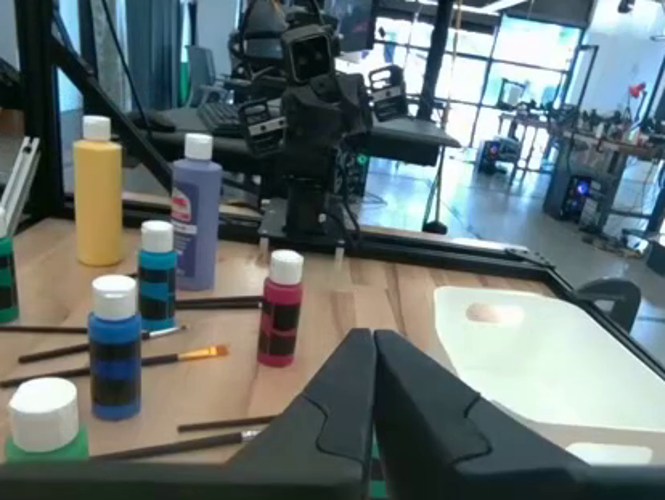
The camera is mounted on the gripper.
Query: Distance of the white cap at (42, 402) from the lens? No need to be exact.
Result: 0.23 metres
Query: what sideways move puts the gripper in line with the white cap at (42, 402)? No need to be exact.
Result: left 0.14 metres
Query: In camera terms, does the TCP go up or down to point at the white cap at (42, 402)?
Result: down
